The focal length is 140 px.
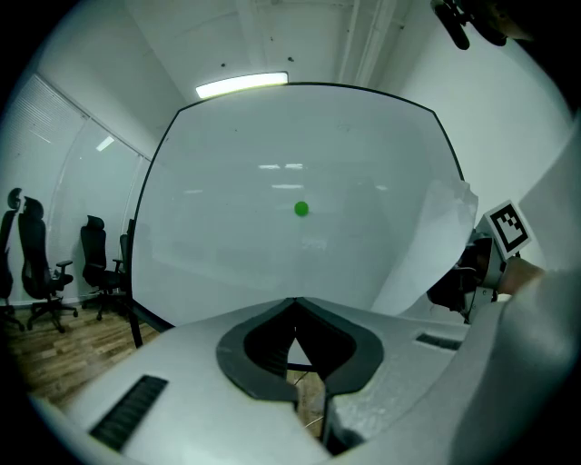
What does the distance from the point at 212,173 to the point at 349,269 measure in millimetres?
427

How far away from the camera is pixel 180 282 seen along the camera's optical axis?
312 millimetres

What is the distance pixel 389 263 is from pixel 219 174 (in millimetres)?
481

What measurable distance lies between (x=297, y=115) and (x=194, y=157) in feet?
1.16

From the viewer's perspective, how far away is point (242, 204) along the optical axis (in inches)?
12.49

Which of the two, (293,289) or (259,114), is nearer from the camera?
(293,289)

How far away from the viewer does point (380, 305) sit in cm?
24.9

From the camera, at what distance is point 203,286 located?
30.4 cm

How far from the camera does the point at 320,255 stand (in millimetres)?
278

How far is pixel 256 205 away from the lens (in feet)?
1.03

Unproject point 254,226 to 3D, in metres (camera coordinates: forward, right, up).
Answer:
(0.307, -0.085, 0.012)

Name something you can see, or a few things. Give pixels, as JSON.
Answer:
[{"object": "paper", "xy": [438, 244]}]

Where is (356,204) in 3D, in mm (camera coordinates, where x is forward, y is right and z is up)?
(283, 142, 60)

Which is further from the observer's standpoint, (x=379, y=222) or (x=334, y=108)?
(x=334, y=108)

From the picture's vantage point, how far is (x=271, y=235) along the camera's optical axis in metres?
0.30

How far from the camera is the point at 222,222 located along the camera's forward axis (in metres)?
0.32

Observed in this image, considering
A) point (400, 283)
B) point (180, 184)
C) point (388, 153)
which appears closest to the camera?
point (400, 283)

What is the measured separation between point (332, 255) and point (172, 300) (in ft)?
1.54
